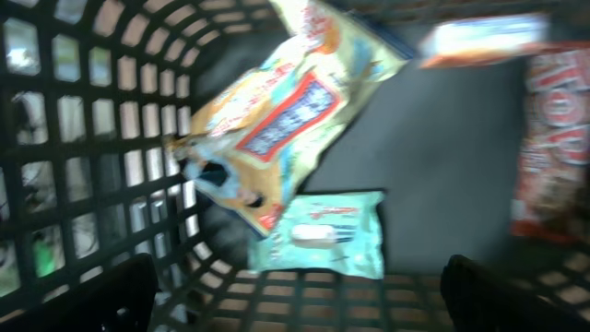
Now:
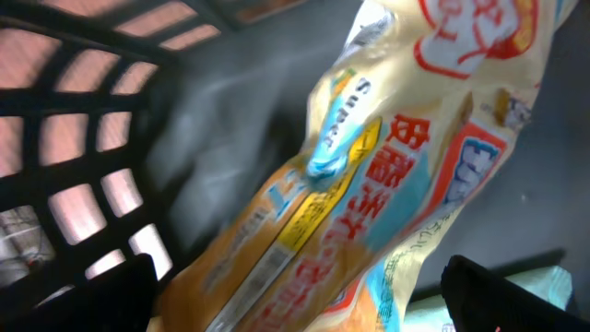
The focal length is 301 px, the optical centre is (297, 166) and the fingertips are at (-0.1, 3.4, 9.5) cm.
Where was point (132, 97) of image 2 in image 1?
[203, 45]
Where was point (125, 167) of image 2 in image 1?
[189, 75]
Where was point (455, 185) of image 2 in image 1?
[310, 98]
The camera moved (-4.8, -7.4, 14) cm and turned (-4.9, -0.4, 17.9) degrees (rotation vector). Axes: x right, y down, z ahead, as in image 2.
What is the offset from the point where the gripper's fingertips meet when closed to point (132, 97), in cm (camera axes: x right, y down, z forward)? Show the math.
Same point in image 1: (203, 45)
Lens distortion: small
Corrected for the turn = (203, 45) rotated by (4.9, 0.4, -17.9) degrees = (164, 51)
Disparity in y = 51 - 97 = -46 px
Pixels from centre = 51 - 166 = -115 px
Depth = (focal length * move down - pixels from centre * move ahead) / disparity = (301 * (-7.4) - (-115) * 14) / (-46) = (-2227.4 - (-1610)) / (-46) = -617.4 / (-46) = 13.4 cm
Right of the camera = (x - centre x) * depth / focal length = (132 - 297) * 13.4 / 301 = -7.3 cm
Down from the camera = (y - centre y) * depth / focal length = (97 - 166) * 13.4 / 301 = -3.1 cm
Offset = (right, down, depth) - fingertips = (-7.3, -3.1, 13.4) - (-0.1, 3.4, 9.5) = (-7.2, -6.5, 3.9) cm
Between the fingers? no
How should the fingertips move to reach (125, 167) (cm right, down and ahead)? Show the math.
Same point in image 1: (189, 75)
Lens distortion: small
Corrected for the turn = (189, 75) rotated by (4.9, 0.4, -17.9) degrees = (161, 86)
Disparity in y = 86 - 167 = -81 px
Pixels from centre = 86 - 166 = -80 px
Depth = (focal length * move down - pixels from centre * move ahead) / disparity = (301 * (-7.4) - (-80) * 14) / (-81) = (-2227.4 - (-1120)) / (-81) = -1107.4 / (-81) = 13.7 cm
Right of the camera = (x - centre x) * depth / focal length = (125 - 297) * 13.7 / 301 = -7.8 cm
Down from the camera = (y - centre y) * depth / focal length = (167 - 166) * 13.7 / 301 = 0.0 cm
Offset = (right, down, depth) - fingertips = (-7.8, 0.0, 13.7) - (-0.1, 3.4, 9.5) = (-7.7, -3.4, 4.2) cm
Between the fingers? no
